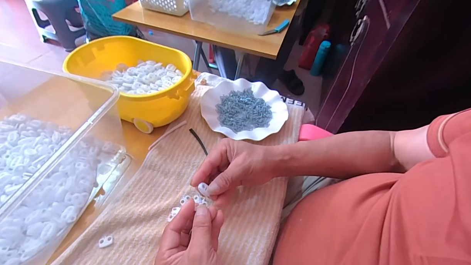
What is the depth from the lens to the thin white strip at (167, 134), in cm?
44.3
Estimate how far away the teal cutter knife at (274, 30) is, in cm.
79.9
